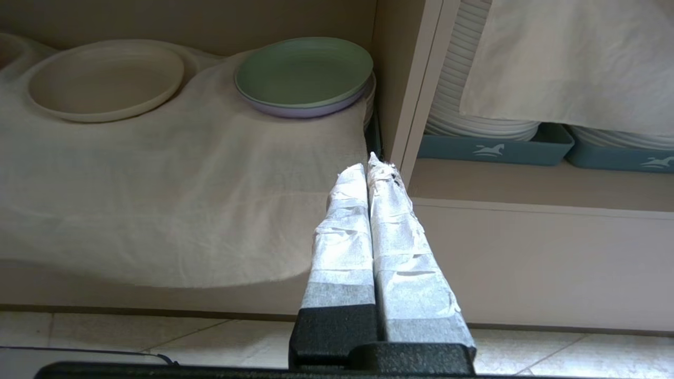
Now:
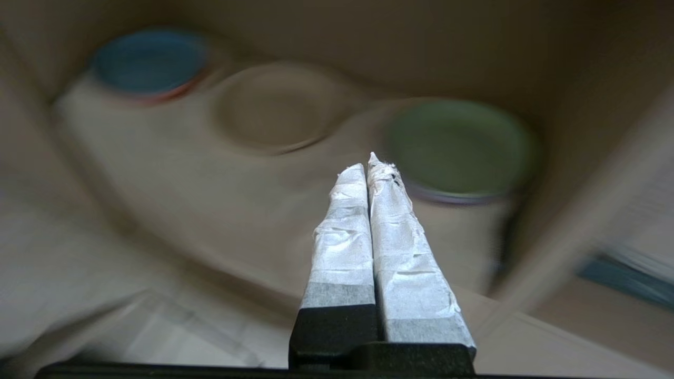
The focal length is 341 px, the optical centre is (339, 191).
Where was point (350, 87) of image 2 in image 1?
[192, 52]
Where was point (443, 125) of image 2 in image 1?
[292, 59]
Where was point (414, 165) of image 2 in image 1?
[273, 93]
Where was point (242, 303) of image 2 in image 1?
[137, 330]
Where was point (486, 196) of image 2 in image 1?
[345, 101]
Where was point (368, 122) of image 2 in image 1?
[220, 74]
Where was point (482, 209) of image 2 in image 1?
[347, 114]
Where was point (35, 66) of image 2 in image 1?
out of view
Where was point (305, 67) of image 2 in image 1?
[136, 40]
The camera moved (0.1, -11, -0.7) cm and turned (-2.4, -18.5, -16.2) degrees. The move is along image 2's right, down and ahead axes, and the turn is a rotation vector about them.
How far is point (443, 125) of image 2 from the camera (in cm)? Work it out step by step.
Match in image 1: (292, 59)
Lens distortion: small
Corrected for the turn = (292, 59) rotated by (2.4, 18.5, 16.2) degrees = (445, 46)
Parallax in y = 46 - 125 = -79 px
Pixels from centre = 46 - 191 = -145 px
Depth = (focal length × move down - pixels from centre × move ahead) / parallax = (341 × (-11) - (-145) × (-0.7)) / (-79) = (-3751 - 101.5) / (-79) = -3852.5 / (-79) = 48.8 cm
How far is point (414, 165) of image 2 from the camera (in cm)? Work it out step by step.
Match in image 1: (273, 93)
Lens distortion: small
Corrected for the turn = (273, 93) rotated by (2.4, 18.5, 16.2) degrees = (415, 78)
Parallax in y = 78 - 165 = -87 px
Pixels from centre = 78 - 191 = -113 px
Depth = (focal length × move down - pixels from centre × move ahead) / parallax = (341 × (-11) - (-113) × (-0.7)) / (-87) = (-3751 - 79.1) / (-87) = -3830.1 / (-87) = 44.0 cm
